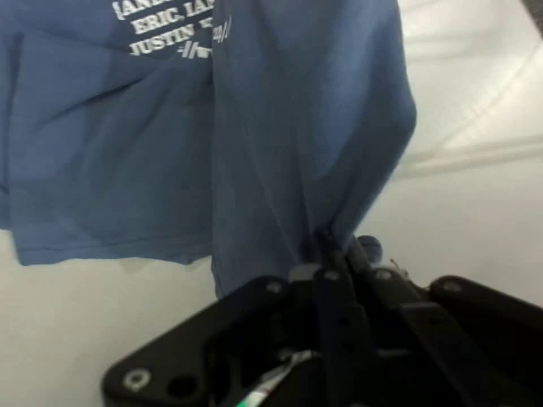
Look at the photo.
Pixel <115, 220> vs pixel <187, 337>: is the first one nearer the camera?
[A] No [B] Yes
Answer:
[A]
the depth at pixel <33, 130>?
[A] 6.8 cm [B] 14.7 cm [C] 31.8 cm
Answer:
[C]
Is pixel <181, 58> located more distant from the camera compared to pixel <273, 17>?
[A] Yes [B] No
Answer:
[A]
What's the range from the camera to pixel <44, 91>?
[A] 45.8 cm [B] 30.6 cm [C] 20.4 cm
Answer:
[B]
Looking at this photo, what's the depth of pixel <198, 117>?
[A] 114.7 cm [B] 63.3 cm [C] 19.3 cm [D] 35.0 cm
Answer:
[D]
